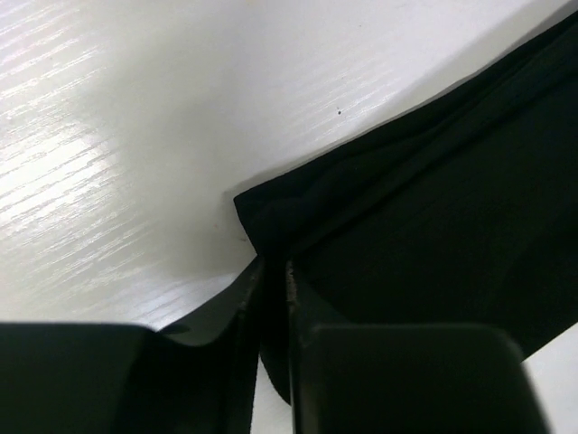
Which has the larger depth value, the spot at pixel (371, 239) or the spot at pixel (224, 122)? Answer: spot at pixel (371, 239)
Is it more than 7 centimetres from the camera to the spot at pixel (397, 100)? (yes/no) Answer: Yes.
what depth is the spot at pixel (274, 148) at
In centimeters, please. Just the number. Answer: 14
